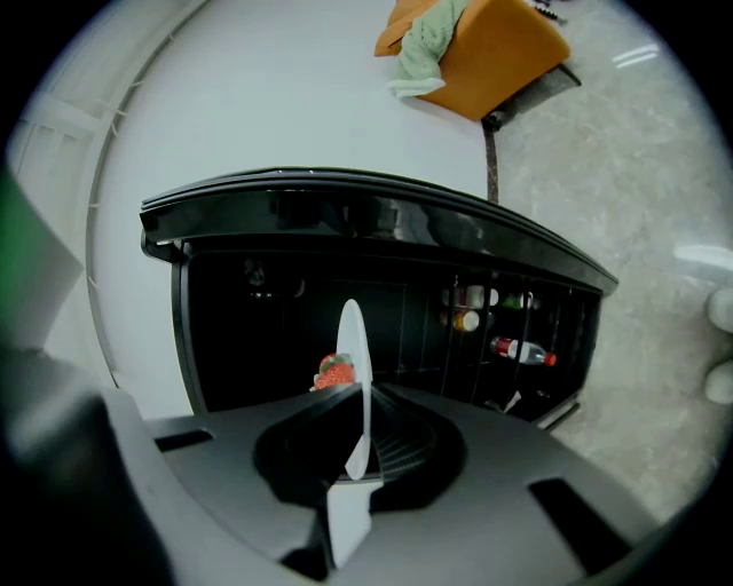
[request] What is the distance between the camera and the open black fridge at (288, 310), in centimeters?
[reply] 46.0 cm
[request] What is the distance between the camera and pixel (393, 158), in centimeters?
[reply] 62.7 cm
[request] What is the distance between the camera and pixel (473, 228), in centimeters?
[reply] 13.1 cm
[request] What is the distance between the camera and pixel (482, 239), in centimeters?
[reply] 13.7 cm
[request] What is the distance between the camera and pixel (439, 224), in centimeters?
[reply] 12.8 cm
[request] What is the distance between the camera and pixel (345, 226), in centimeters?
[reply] 12.3 cm
